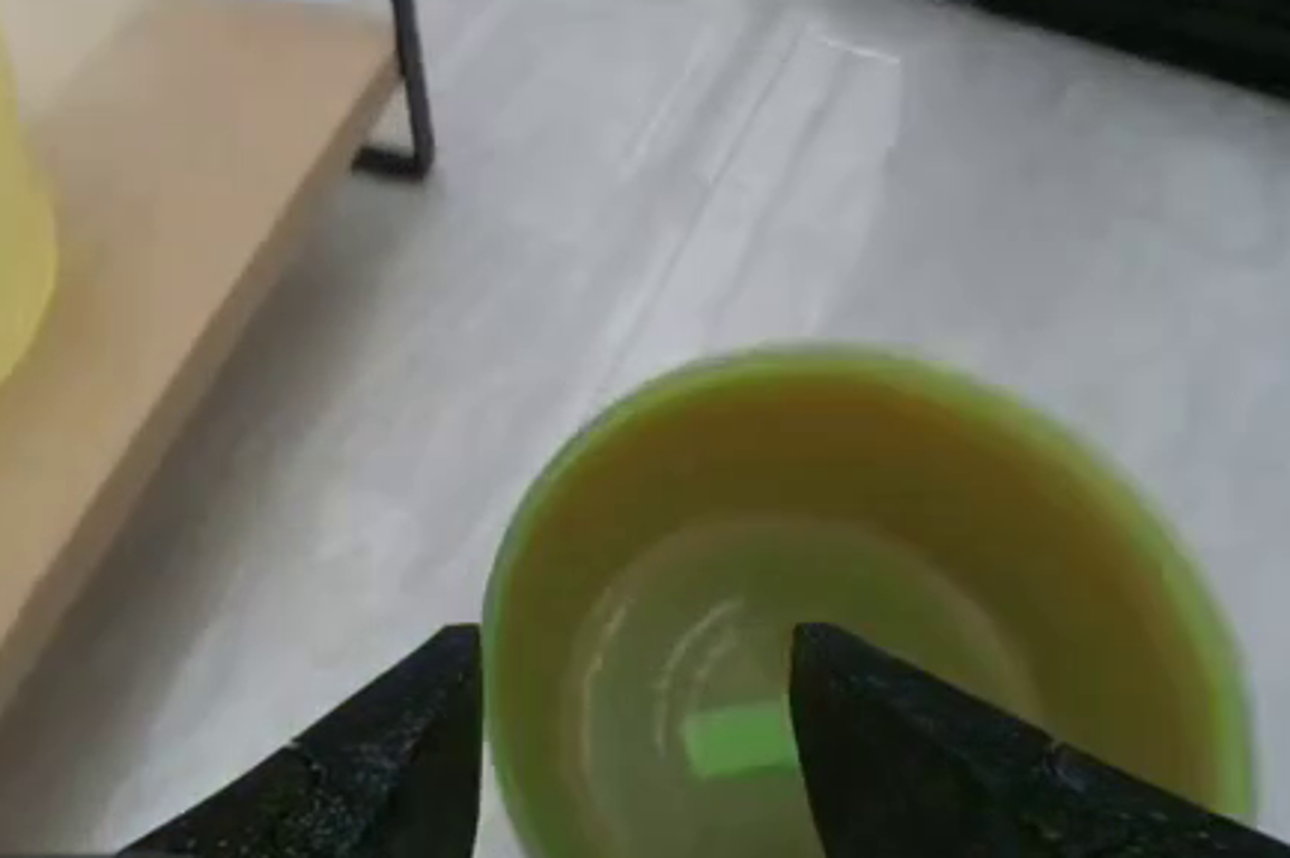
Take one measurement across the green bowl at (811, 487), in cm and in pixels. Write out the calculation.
Real span ~ 11.7 cm
Opposite edges: (523, 841), (1133, 491)
Apparent span = sqrt((1133 - 523)**2 + (841 - 491)**2) = 703 px
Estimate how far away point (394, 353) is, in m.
0.263
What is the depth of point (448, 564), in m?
0.232
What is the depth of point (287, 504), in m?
0.240
